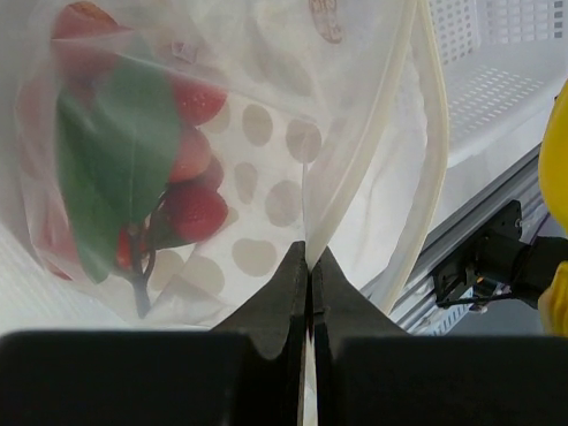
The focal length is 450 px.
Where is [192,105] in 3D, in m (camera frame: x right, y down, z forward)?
(-0.067, -0.080, 0.333)

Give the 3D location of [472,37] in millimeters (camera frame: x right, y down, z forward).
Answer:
(222, -206, 501)

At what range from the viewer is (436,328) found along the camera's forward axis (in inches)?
24.08

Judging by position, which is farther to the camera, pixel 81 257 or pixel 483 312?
pixel 483 312

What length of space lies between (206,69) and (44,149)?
12.5cm

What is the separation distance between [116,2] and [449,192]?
0.431m

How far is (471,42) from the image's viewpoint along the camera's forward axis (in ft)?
1.647

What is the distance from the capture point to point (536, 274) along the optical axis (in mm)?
525

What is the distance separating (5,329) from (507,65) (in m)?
0.530

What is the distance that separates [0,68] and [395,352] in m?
0.315

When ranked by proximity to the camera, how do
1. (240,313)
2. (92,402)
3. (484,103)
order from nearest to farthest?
(92,402) → (240,313) → (484,103)

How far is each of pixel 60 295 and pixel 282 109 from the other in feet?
0.720

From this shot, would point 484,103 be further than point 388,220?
No

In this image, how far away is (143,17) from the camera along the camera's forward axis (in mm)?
310

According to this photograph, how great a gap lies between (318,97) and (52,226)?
0.231m

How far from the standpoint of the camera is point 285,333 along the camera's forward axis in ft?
0.250

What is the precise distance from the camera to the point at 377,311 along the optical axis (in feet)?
0.292

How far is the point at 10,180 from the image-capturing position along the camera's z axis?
0.960 feet

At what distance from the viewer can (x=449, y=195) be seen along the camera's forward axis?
561 mm

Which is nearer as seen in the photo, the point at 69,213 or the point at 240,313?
the point at 240,313

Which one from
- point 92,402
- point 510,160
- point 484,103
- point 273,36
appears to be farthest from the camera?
point 510,160

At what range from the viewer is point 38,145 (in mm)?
290

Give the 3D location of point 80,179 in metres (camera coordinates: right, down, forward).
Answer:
(-0.127, -0.022, 0.289)
